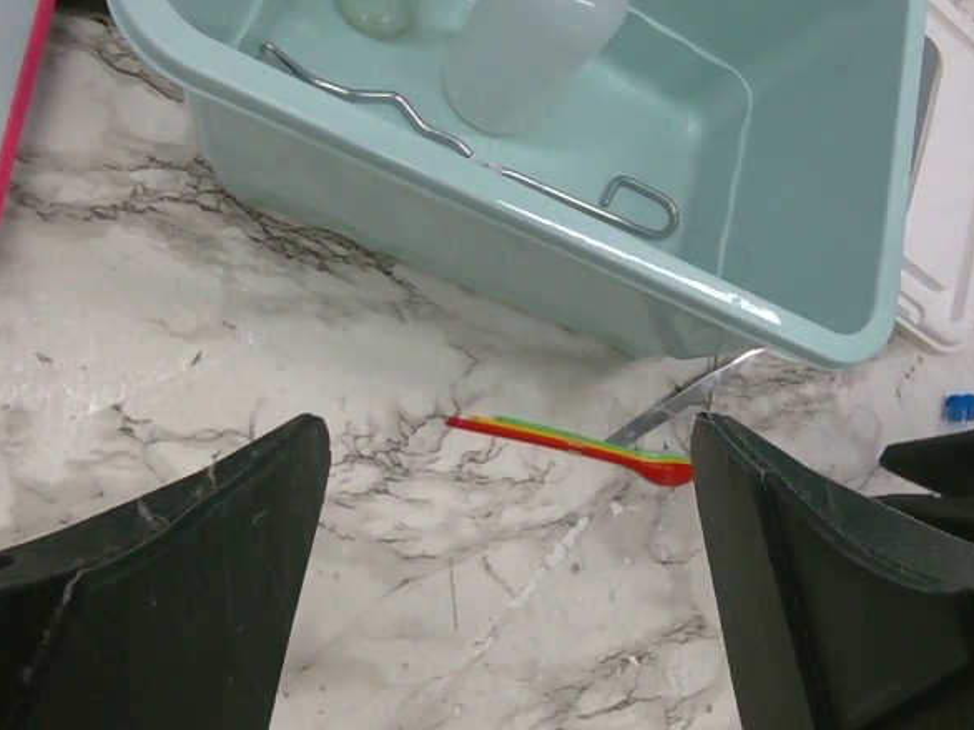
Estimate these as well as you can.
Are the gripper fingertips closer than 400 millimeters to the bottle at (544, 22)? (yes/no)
Yes
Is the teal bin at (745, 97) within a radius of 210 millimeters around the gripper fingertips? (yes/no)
No
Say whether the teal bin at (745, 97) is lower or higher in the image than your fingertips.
Higher
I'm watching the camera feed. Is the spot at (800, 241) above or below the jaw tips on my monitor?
Above
